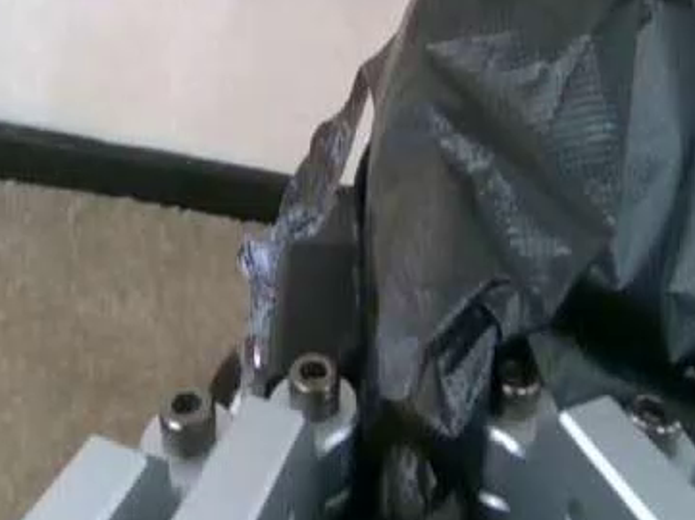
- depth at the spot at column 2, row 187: 51.6 centimetres
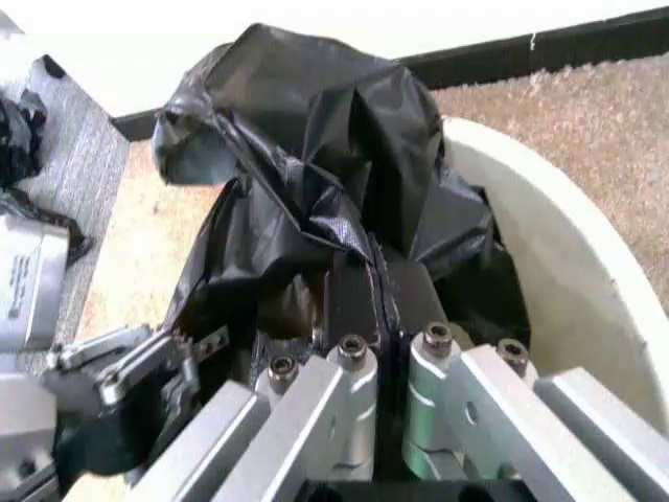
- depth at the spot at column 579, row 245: 15.6 centimetres
